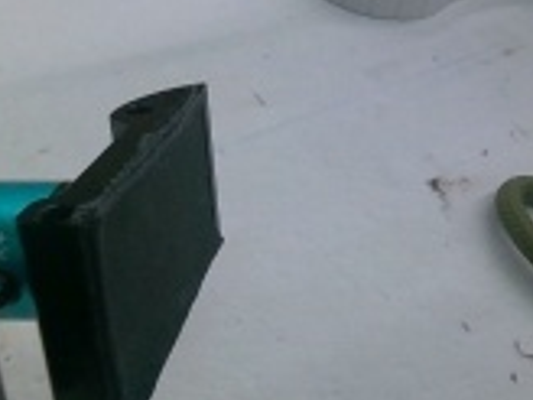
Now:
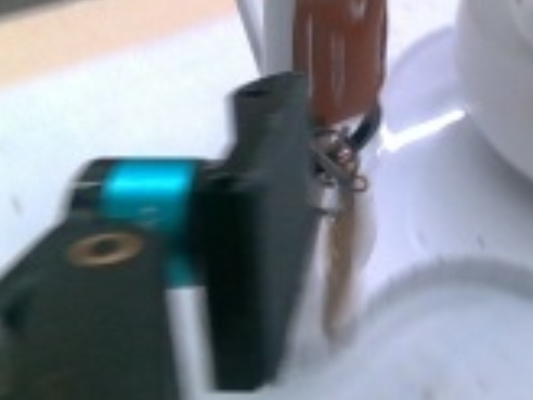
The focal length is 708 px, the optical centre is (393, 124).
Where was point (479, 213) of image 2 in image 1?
out of view
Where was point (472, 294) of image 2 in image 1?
out of view
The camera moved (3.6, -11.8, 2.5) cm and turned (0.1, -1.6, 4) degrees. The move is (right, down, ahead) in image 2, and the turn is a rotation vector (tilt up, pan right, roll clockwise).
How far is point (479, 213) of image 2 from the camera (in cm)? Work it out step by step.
Same point in image 1: out of view, so can't triangulate
Depth by eye ≈ 27.4 cm
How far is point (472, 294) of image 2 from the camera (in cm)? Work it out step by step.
Same point in image 1: out of view, so can't triangulate
Depth by eye ≈ 26.2 cm
